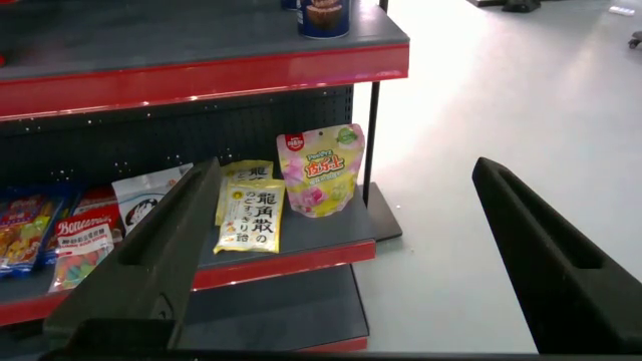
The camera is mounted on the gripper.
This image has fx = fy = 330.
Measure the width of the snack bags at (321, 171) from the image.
16.2 cm
